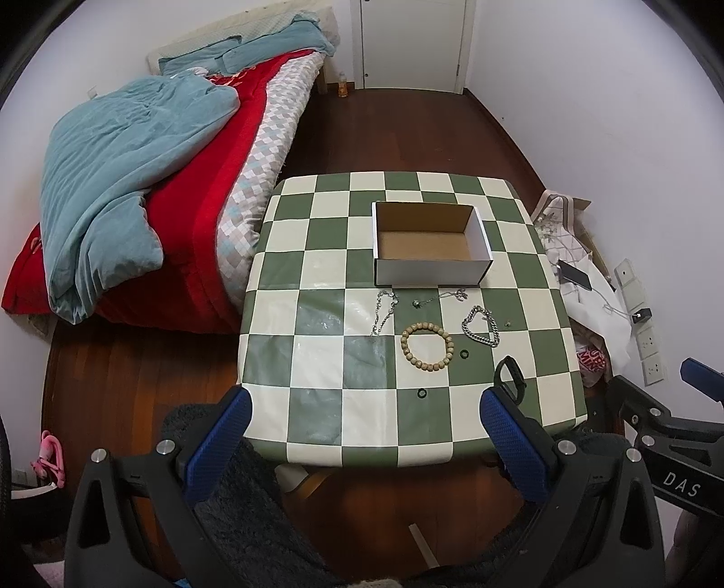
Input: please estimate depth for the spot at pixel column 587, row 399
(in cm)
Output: 72.3 centimeters
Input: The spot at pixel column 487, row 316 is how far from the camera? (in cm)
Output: 42.0 centimeters
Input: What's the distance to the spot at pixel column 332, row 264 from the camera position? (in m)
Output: 0.471 meters
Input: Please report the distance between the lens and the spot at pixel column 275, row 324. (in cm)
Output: 42.3 centimeters
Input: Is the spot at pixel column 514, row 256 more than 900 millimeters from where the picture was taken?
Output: Nope
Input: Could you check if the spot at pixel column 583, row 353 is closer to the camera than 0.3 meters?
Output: Nope
